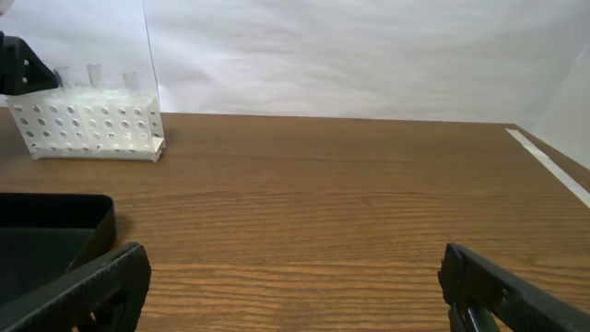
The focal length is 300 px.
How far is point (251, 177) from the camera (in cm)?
43.6
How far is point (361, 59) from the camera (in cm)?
57.5
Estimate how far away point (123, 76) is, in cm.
56.0
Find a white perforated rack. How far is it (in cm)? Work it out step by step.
Location: (88, 123)
Opposite edges: (85, 157), (86, 87)
Size in pixels = √((86 - 85)² + (157 - 87)²) = 70 px
Actual size ≈ 9.9 cm
Depth = focal length · actual size / size in pixels = 300 · 9.9 / 70 = 42.4 cm
